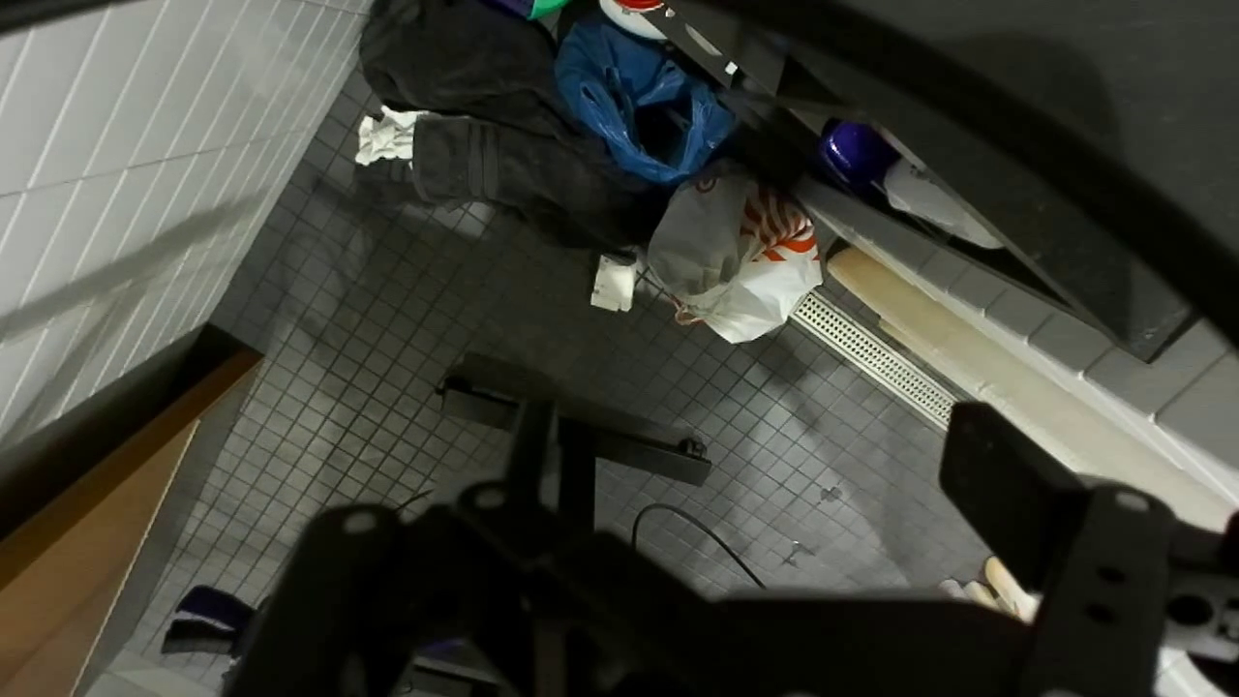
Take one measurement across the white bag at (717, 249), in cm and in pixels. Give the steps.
Actual size ≈ 31.8 cm
Endpoints: (666, 213), (795, 305)
Size in pixels = √((795 - 666)² + (305 - 213)²) = 158 px
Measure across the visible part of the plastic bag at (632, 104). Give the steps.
Actual size ≈ 16.8 cm
Endpoints: (606, 141), (667, 58)
Size in pixels = √((667 - 606)² + (141 - 58)²) = 103 px
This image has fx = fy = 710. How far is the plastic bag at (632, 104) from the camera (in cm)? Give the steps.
Distance = focal length · actual size / size in pixels = 710 · 16.8 / 103 = 115.8 cm
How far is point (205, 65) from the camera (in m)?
0.81
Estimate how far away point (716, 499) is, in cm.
174.8
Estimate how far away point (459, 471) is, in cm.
168.4
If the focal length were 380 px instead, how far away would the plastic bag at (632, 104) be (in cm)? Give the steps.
Distance = focal length · actual size / size in pixels = 380 · 16.8 / 103 = 62.0 cm
